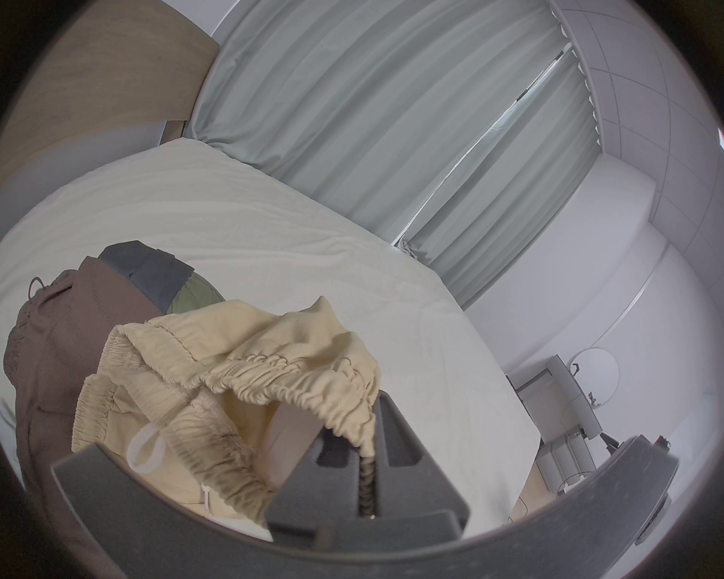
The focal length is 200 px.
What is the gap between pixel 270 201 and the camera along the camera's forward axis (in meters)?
0.65

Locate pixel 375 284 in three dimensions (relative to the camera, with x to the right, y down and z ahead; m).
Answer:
(0.046, -0.019, 0.689)

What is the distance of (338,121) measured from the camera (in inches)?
31.09

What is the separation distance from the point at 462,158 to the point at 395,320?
117.9 centimetres

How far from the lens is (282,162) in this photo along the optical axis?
0.85m

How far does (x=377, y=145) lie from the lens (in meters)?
0.90

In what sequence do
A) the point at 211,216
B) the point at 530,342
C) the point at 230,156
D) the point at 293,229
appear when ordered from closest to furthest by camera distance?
the point at 211,216
the point at 293,229
the point at 230,156
the point at 530,342

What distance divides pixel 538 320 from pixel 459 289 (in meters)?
0.94

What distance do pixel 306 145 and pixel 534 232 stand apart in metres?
2.18

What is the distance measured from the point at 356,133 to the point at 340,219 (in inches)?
18.56

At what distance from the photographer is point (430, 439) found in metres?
0.33

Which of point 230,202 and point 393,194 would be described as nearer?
point 230,202

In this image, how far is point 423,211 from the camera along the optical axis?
4.099ft

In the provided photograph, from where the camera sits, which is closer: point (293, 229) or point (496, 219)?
point (293, 229)

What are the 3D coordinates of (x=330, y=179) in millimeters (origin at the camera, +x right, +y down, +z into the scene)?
(-174, -611, 993)

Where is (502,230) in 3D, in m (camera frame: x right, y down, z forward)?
(1.245, -0.522, 1.460)

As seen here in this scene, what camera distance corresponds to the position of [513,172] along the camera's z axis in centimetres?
108.4

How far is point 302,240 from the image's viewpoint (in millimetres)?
587

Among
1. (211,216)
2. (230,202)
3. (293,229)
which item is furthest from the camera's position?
(293,229)

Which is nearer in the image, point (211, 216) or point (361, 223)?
point (211, 216)

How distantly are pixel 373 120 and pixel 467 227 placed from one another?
1053mm

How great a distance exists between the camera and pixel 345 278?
1.919 feet

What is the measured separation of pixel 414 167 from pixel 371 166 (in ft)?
0.87
